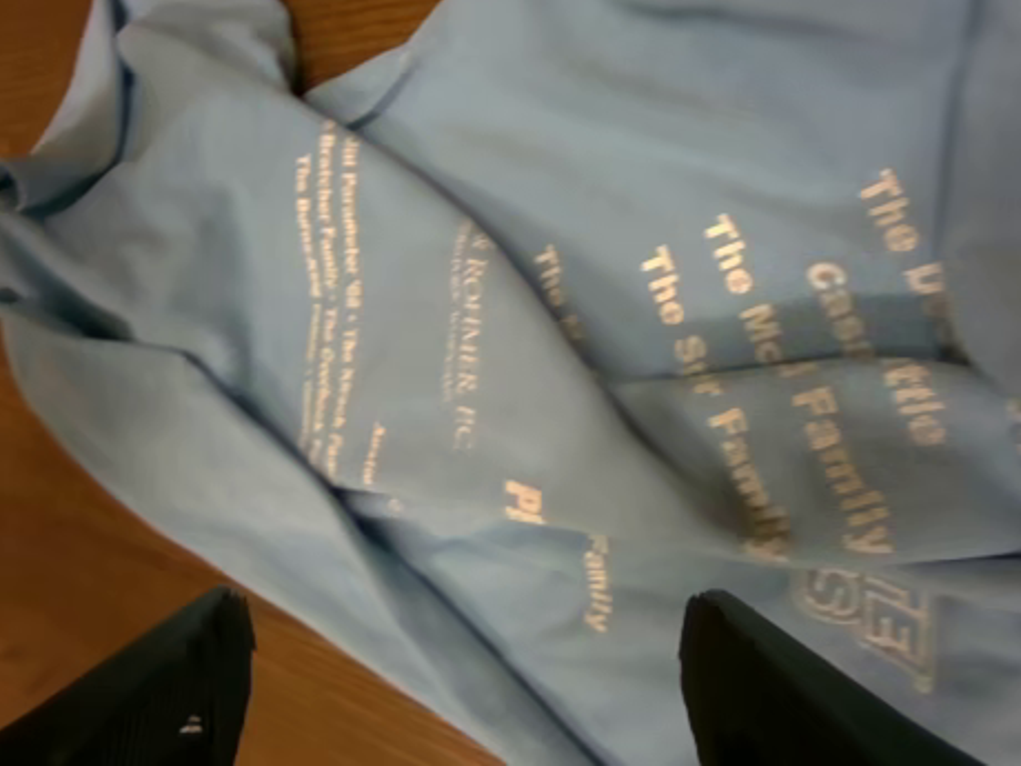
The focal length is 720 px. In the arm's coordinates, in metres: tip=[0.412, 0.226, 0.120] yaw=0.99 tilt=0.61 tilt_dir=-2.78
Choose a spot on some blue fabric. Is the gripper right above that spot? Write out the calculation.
Blue fabric: pixel (493, 331)
Going straight down, the gripper lands at: (669, 466)
Error right in the picture ≈ -0.054 m
Error up in the picture ≈ 0.034 m
Picture right, in the arm's axes = (cos(yaw), sin(yaw)) = (cos(0.99), sin(0.99)) = (0.549, 0.836)
Picture up, in the arm's axes = (-sin(yaw), cos(yaw)) = (-0.836, 0.549)
Move = error right · picture right + error up · picture up = -0.054 · (0.549, 0.836) + 0.034 · (-0.836, 0.549) = (-0.058, -0.026) m
Goal = tip + move = (0.412, 0.226) + (-0.058, -0.026) = (0.354, 0.200) m
Distance to move = √((-0.058)² + (-0.026)²) = 0.064 m
Lined up (within 0.02 m)? 0.064 ≥ 0.02, so no
